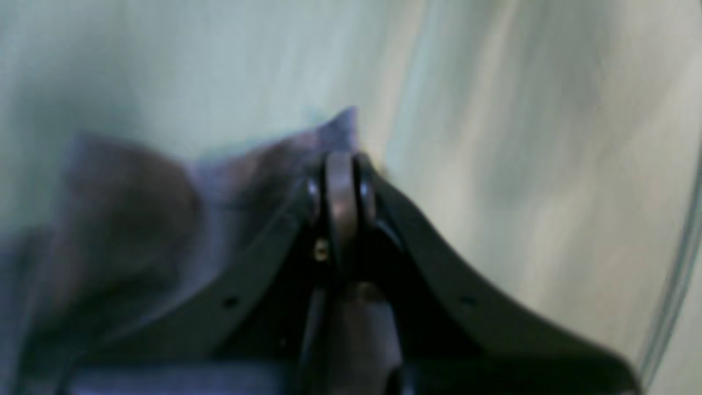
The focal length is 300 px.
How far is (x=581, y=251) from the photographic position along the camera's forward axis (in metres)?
0.13

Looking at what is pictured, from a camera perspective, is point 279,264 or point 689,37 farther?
point 689,37

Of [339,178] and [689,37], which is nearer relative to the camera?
[339,178]

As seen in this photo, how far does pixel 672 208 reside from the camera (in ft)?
0.41

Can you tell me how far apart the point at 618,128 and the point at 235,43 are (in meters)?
0.17

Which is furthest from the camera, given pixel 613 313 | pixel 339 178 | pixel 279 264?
pixel 613 313

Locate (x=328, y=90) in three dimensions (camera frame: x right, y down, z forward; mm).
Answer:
(-10, -47, 131)

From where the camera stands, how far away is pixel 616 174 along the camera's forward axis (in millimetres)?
126

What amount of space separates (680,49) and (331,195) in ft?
0.54

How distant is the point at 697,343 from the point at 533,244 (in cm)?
8.1

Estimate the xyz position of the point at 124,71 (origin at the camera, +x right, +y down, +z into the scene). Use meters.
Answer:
(-0.102, -0.057, 0.133)

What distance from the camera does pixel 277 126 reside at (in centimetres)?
13.1

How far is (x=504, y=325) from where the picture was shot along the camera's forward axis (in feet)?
0.17

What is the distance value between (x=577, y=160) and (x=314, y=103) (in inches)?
4.53

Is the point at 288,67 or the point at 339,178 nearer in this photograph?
the point at 339,178

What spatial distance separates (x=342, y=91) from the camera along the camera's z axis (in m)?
0.13

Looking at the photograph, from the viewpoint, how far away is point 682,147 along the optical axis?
0.413 feet

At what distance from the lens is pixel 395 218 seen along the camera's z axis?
8.4cm

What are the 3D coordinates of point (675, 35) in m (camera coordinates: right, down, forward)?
(0.140, -0.070, 0.127)

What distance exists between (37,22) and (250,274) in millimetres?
171

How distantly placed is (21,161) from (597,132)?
0.826ft

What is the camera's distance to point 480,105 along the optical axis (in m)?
0.13

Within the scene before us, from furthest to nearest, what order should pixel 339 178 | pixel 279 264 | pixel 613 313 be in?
pixel 613 313
pixel 339 178
pixel 279 264
